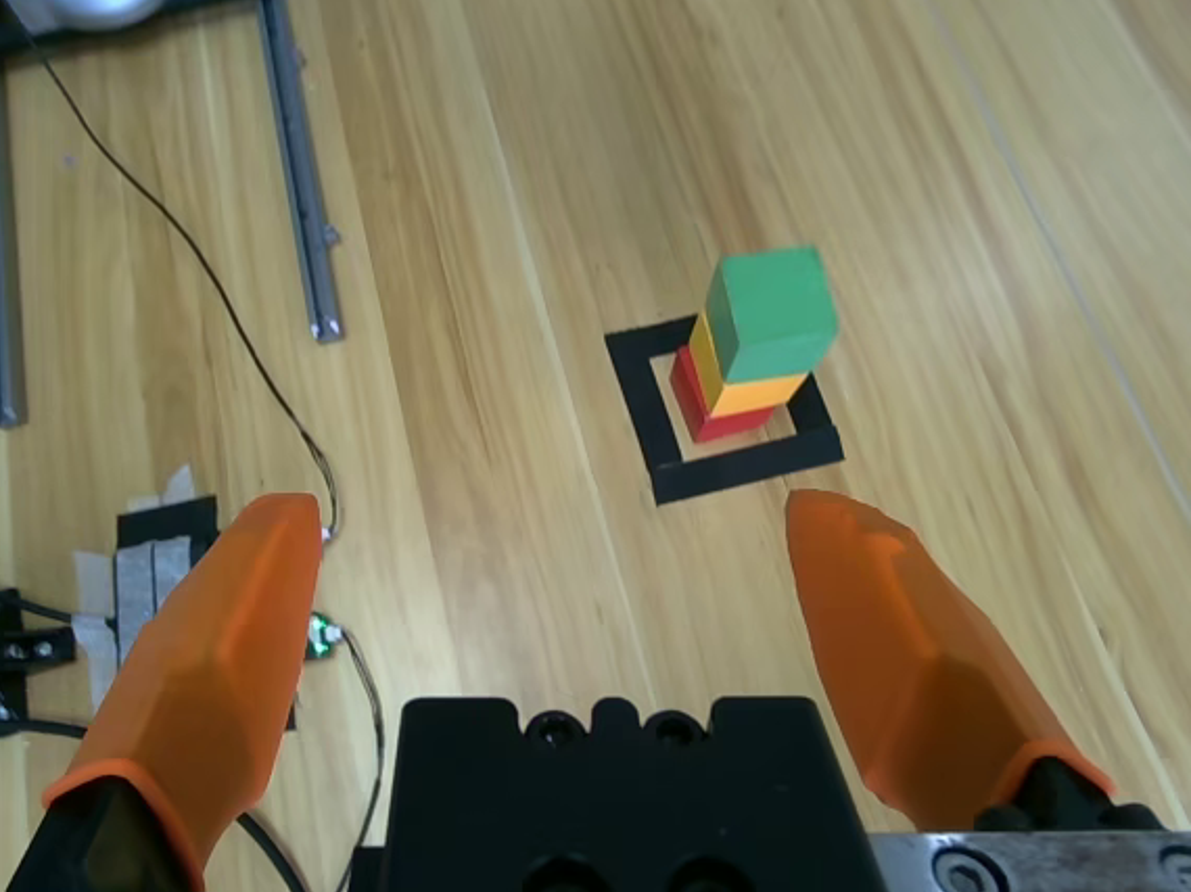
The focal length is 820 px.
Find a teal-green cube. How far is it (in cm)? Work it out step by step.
Position in the image: (769, 301)
Opposite edges: (708, 323), (833, 306)
Span in the image = √((833 − 708)² + (323 − 306)²) = 126 px
Actual span ≈ 5.0 cm
Depth = focal length × actual span ÷ span in the image = 820 × 5.0 ÷ 126 = 32.5 cm
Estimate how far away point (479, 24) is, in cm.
52.5
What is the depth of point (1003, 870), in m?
0.07
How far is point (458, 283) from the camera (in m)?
0.47
